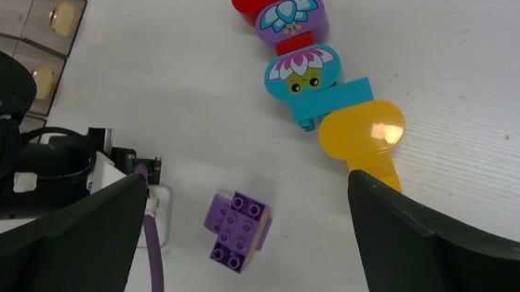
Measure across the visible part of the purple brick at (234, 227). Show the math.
Actual size ≈ 6.2 cm
Opposite edges: (219, 262), (248, 197)
Size in pixels = sqrt((248 - 219)^2 + (262 - 197)^2) = 71 px
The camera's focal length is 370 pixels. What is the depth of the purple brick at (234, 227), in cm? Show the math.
Depth = focal length * actual size / size in pixels = 370 * 6.2 / 71 = 32.3 cm
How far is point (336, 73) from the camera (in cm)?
28.3
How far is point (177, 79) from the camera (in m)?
0.403
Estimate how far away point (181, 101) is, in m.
0.396
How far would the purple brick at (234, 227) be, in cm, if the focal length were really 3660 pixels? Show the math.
Depth = focal length * actual size / size in pixels = 3660 * 6.2 / 71 = 319.6 cm
